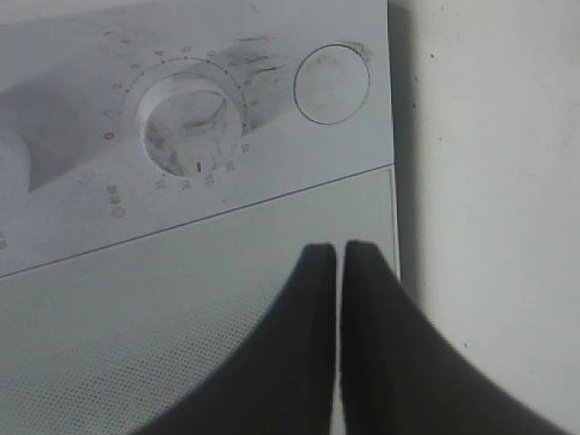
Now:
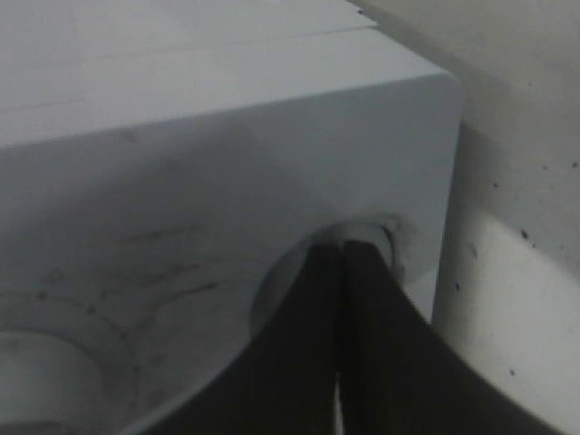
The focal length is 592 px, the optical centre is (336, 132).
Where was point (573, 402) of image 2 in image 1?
[460, 134]
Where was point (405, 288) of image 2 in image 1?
[373, 86]
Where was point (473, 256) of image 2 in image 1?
[416, 81]
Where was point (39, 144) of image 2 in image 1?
out of view
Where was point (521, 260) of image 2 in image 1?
[433, 71]
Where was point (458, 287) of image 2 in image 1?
[413, 105]
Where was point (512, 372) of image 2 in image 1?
[439, 137]
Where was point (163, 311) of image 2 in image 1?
[254, 78]
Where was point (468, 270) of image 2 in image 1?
[416, 91]
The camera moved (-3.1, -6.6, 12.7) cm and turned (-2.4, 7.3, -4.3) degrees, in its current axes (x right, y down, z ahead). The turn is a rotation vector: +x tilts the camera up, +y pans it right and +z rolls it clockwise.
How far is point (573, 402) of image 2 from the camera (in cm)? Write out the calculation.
Match in image 1: (460, 134)
Lens distortion: small
Corrected for the turn = (460, 134) rotated by (2.4, -7.3, 4.3) degrees = (383, 116)
Parallax in y = 116 − 402 = -286 px
Pixels from centre = 116 − 132 = -16 px
Depth = (focal length × move down − pixels from centre × move ahead) ÷ parallax = (592 × (-6.6) − (-16) × 12.7) ÷ (-286) = (-3907.2 − (-203.2)) ÷ (-286) = -3704 ÷ (-286) = 13.0 cm
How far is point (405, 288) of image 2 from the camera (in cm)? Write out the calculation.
Match in image 1: (373, 86)
Lens distortion: small
Corrected for the turn = (373, 86) rotated by (2.4, -7.3, 4.3) degrees = (302, 61)
Parallax in y = 61 − 288 = -227 px
Pixels from centre = 61 − 132 = -71 px
Depth = (focal length × move down − pixels from centre × move ahead) ÷ parallax = (592 × (-6.6) − (-71) × 12.7) ÷ (-227) = (-3907.2 − (-901.7)) ÷ (-227) = -3005.5 ÷ (-227) = 13.2 cm
